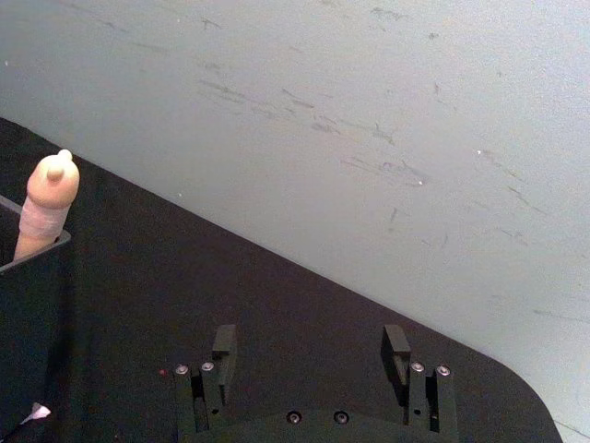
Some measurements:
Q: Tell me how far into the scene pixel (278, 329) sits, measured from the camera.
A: From the viewpoint of this photo, pixel (278, 329) is 345mm away.
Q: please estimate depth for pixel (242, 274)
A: Seen from the camera, pixel (242, 274) lies at a depth of 392mm.
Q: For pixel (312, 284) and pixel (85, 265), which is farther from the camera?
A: From the camera's viewpoint, the farther of pixel (312, 284) and pixel (85, 265) is pixel (312, 284).
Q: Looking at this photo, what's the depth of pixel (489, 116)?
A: Pixel (489, 116) has a depth from the camera of 343mm.
